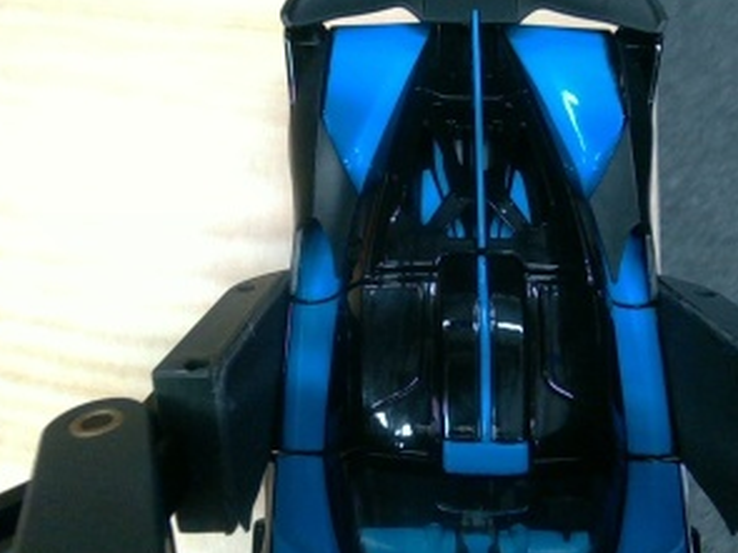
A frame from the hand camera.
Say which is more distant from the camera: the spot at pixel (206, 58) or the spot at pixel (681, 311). the spot at pixel (206, 58)
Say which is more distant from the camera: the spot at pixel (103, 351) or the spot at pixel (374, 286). the spot at pixel (103, 351)
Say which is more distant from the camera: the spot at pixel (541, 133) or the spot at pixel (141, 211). the spot at pixel (141, 211)
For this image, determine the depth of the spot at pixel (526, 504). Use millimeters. 76 millimetres
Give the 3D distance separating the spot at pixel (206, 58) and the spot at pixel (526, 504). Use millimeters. 165 millimetres
